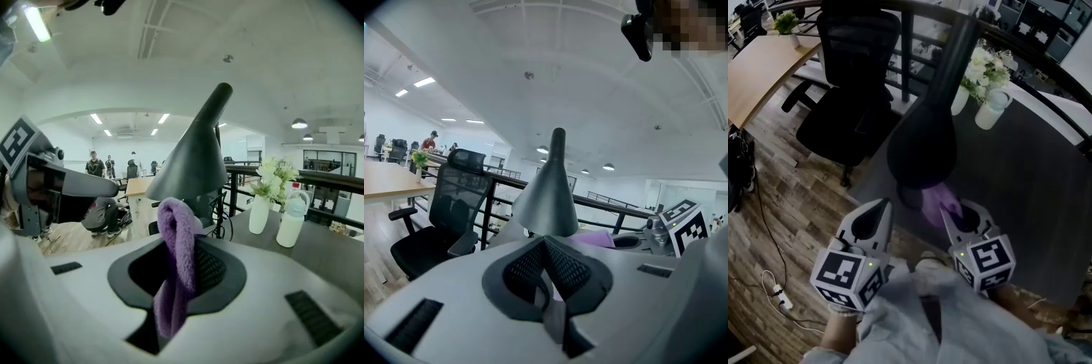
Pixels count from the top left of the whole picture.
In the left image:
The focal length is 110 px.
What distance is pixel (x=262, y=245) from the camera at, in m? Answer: Roughly 0.328 m.
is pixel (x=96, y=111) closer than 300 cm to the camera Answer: Yes.
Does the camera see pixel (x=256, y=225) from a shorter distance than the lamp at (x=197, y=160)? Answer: No.
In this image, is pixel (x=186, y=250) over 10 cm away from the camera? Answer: No.
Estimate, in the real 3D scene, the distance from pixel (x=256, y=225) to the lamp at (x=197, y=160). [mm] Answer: Roughly 441 mm.
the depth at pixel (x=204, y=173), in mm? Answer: Roughly 145 mm.
